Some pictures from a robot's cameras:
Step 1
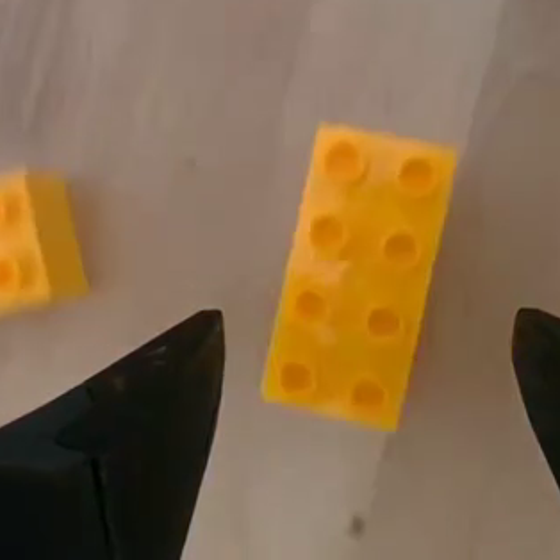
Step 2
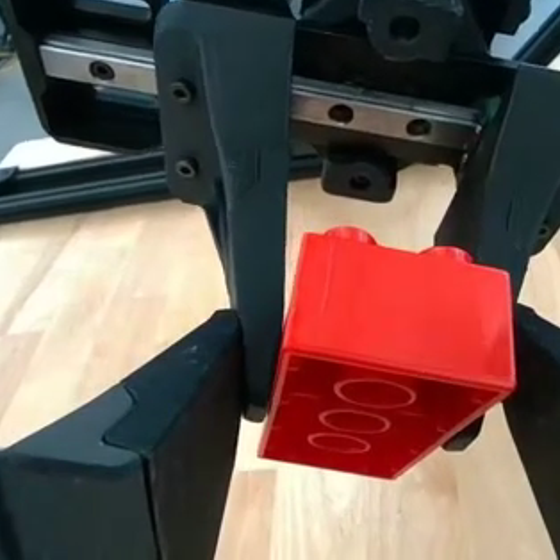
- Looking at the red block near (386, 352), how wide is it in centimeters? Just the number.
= 3.5
